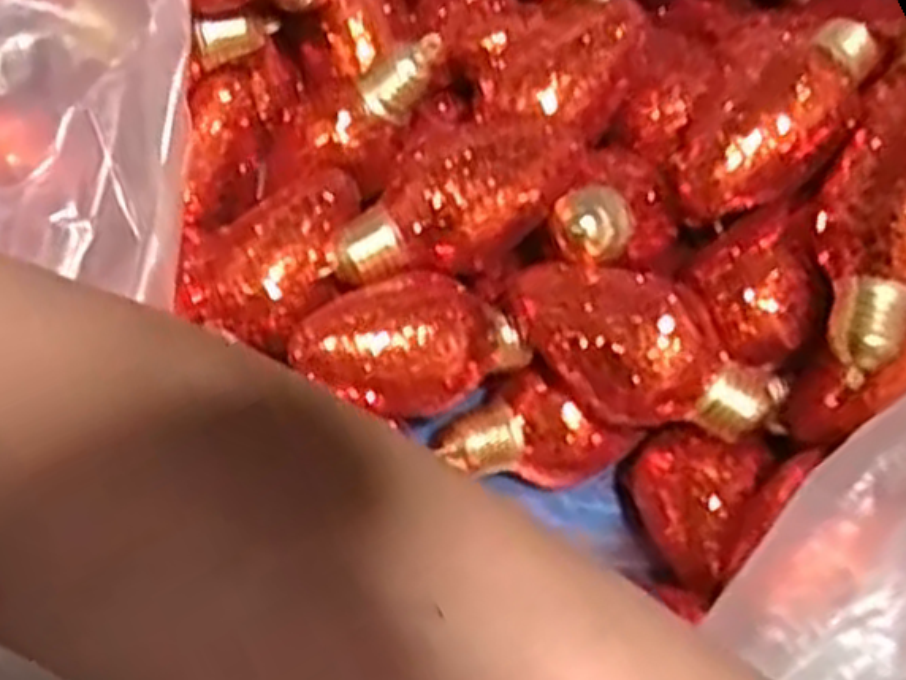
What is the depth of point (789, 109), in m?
0.423
